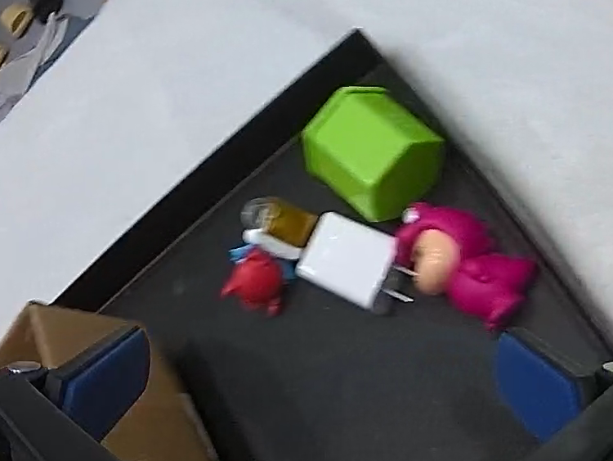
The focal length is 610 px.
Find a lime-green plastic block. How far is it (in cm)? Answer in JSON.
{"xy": [364, 143], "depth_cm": 26.7}
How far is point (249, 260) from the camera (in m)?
0.299
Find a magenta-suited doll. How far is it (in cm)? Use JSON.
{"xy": [446, 246], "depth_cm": 24.3}
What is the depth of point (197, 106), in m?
0.406
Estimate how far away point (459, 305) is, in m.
0.243
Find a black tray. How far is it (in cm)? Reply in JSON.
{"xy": [328, 398], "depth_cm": 27.4}
